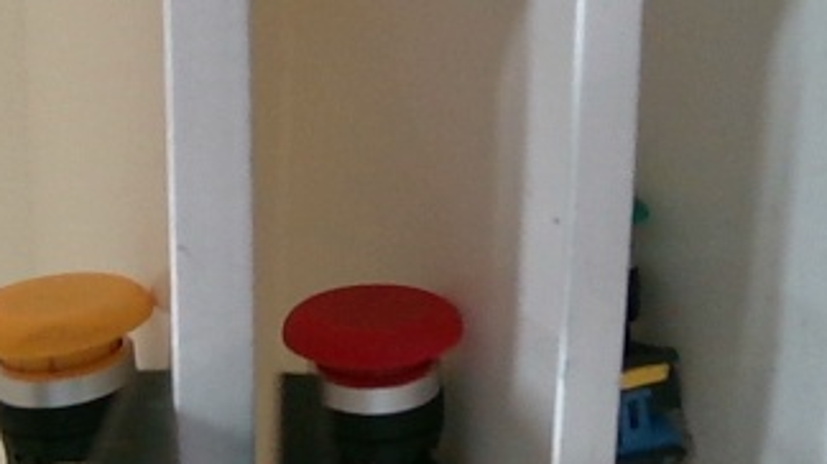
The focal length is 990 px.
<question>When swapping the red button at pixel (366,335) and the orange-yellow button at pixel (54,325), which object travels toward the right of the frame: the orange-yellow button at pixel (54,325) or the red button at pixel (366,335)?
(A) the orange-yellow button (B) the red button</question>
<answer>A</answer>
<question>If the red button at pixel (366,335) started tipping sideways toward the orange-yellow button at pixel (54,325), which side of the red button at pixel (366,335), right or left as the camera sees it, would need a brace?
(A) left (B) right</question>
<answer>A</answer>
